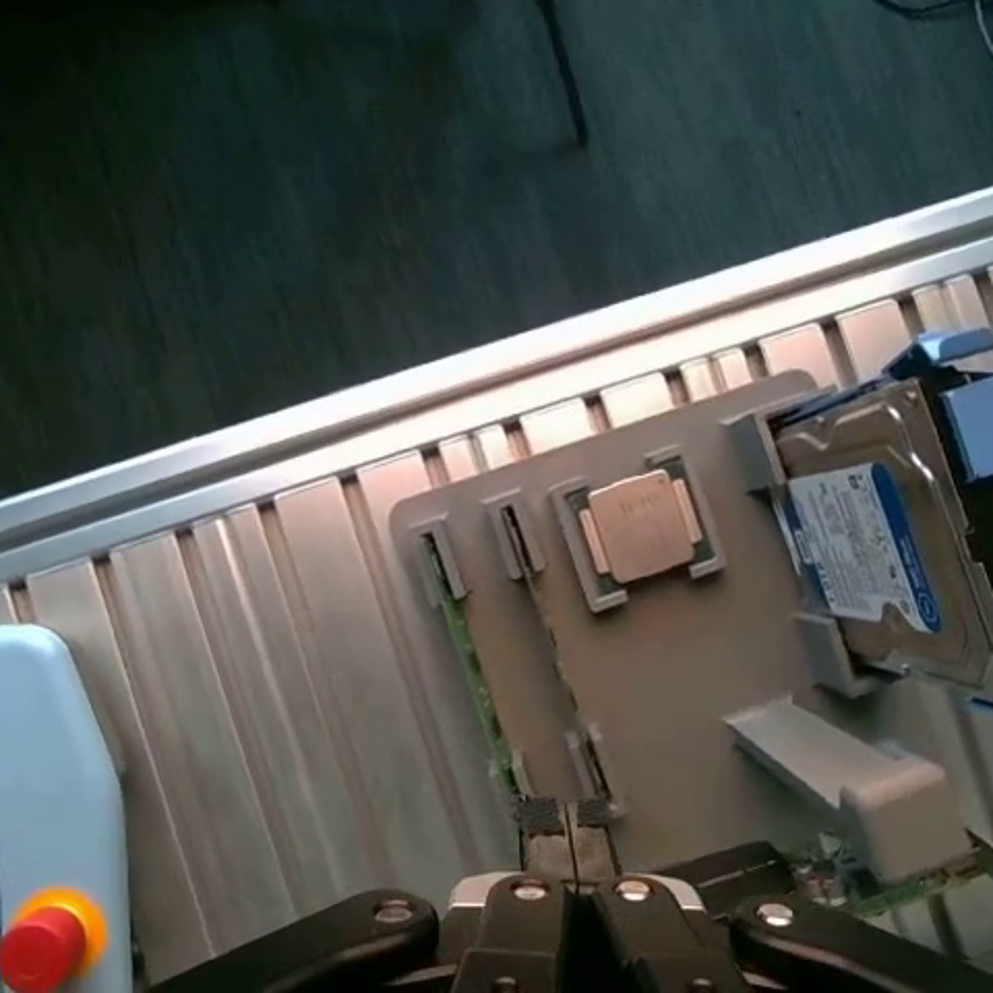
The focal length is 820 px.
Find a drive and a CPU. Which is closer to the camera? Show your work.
Drive: at (880, 547), depth ≈ 28.1 cm
CPU: at (642, 528), depth ≈ 35.9 cm
Compare the depths: 28.1 < 35.9
Answer: drive
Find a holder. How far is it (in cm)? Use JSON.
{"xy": [652, 685], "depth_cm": 37.0}
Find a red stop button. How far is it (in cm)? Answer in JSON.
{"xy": [42, 942], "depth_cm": 30.7}
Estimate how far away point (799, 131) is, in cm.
125.9
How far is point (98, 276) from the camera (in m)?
1.19
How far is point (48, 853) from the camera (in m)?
0.33
